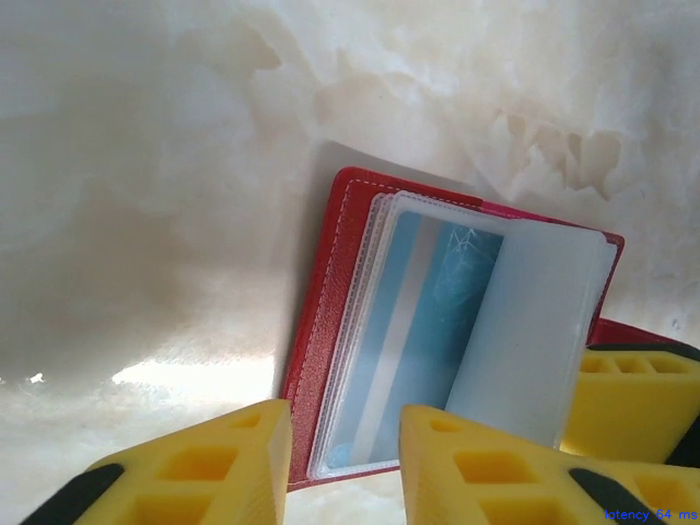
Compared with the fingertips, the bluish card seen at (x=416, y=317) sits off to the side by 2.2 cm to the right.
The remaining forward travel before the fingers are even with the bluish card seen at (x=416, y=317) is 4.8 cm.
